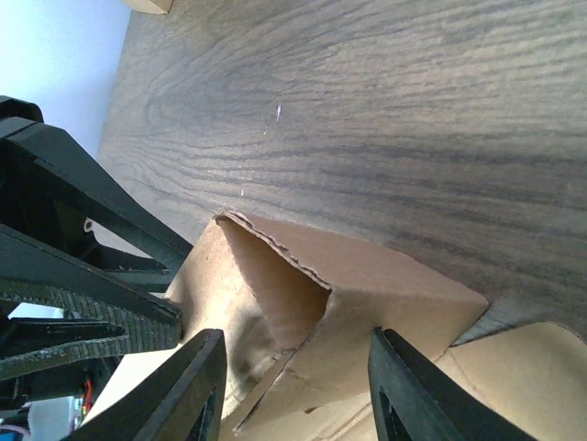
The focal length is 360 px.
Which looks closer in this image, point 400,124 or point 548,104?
point 548,104

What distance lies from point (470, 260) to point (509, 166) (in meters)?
0.039

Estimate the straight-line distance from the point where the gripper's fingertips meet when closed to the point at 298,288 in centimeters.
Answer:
1.7

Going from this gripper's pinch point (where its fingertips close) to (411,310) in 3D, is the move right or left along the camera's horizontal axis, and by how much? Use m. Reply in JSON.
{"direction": "right", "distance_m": 0.032}

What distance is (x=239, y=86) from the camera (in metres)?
0.296

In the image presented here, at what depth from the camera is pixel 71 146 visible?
128 mm

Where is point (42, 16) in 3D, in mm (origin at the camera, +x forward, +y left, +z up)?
(588, 413, 339)

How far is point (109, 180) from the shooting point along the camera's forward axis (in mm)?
128

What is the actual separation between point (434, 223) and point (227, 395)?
0.355 feet

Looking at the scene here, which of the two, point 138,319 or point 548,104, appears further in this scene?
point 548,104

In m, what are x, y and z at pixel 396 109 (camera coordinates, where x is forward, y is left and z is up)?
(0.178, -0.052, 0.055)

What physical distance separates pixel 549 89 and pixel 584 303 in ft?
0.249

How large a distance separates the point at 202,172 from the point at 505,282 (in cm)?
25.7

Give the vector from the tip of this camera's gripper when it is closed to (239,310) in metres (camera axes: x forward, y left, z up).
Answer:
(0.001, 0.015, 0.010)

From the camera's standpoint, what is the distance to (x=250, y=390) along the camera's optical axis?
87 millimetres

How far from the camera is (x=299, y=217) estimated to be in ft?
0.711

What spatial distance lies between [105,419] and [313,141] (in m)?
0.188

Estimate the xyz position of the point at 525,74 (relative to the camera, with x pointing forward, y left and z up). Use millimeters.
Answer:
(136, -90, 56)

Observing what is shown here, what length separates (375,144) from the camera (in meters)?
0.184

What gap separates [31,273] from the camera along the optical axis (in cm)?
9.3

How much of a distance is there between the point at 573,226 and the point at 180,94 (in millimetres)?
374

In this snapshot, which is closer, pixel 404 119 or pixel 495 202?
pixel 495 202

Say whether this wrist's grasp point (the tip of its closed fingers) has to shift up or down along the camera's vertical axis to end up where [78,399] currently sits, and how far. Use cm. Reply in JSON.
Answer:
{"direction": "down", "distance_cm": 18.6}

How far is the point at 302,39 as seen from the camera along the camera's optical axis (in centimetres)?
24.4

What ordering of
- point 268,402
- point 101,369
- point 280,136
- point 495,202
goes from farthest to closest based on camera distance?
point 101,369 > point 280,136 > point 495,202 > point 268,402

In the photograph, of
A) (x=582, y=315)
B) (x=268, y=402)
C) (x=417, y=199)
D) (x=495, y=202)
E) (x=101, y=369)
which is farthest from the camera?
(x=101, y=369)

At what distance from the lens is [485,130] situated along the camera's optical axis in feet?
0.471
